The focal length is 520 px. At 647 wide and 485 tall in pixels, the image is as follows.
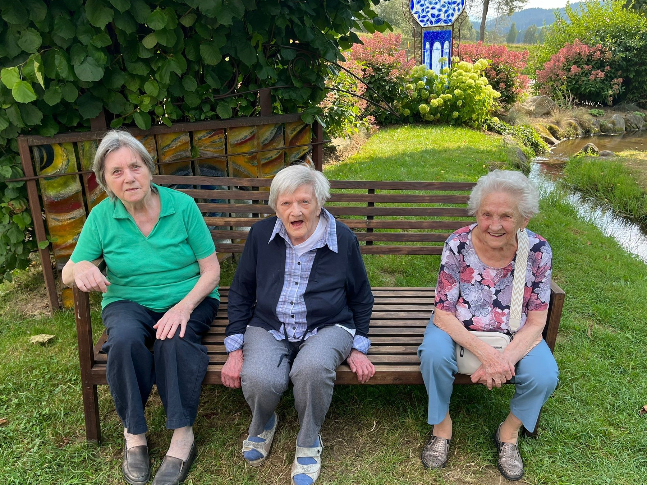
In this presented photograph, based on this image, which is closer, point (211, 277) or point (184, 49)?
point (211, 277)

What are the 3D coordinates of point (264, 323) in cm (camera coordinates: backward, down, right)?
(-257, 40, -29)

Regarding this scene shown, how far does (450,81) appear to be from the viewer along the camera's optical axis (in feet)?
40.0

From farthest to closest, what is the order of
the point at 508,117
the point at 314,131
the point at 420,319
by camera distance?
the point at 508,117 > the point at 314,131 > the point at 420,319

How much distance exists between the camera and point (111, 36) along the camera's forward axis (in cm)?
339

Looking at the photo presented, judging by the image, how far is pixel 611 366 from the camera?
3240 mm

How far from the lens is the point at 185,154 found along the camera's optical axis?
3857mm

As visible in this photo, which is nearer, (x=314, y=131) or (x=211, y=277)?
(x=211, y=277)

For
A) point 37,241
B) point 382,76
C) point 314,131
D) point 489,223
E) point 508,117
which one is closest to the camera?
point 489,223

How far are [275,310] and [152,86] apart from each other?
5.97ft

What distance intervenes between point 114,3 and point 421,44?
38.5ft

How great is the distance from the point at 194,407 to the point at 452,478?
1.23 m

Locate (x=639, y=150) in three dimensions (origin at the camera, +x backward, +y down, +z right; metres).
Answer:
(-11.98, -2.09, 7.19)

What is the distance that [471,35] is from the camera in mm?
53085

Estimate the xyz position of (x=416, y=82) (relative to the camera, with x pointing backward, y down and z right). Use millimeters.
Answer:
(-12389, -3776, 2198)

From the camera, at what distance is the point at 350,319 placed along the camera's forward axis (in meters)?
2.60

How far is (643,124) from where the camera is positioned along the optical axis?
1569cm

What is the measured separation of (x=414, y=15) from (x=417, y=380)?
12681 millimetres

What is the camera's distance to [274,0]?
11.4 feet

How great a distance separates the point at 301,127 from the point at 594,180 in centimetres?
604

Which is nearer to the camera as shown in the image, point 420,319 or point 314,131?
point 420,319

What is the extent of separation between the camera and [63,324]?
3.55 meters

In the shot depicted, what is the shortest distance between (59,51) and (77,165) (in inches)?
29.7
